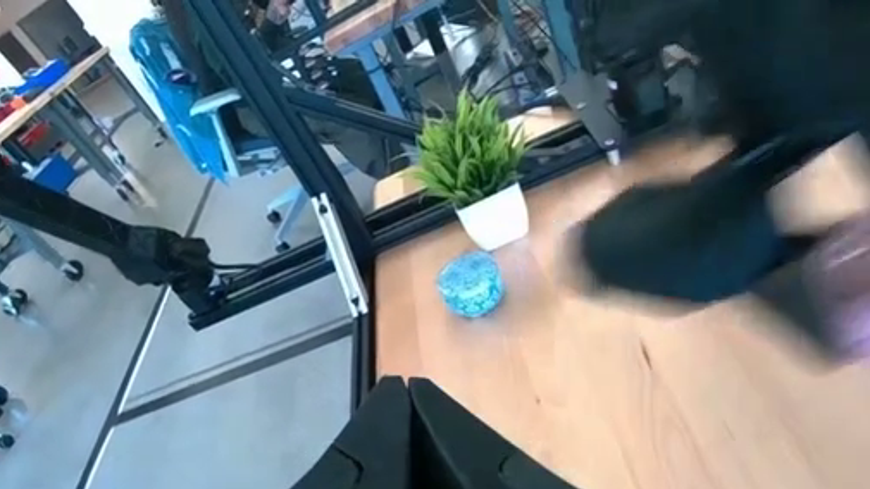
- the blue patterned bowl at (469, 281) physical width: 0.055 metres
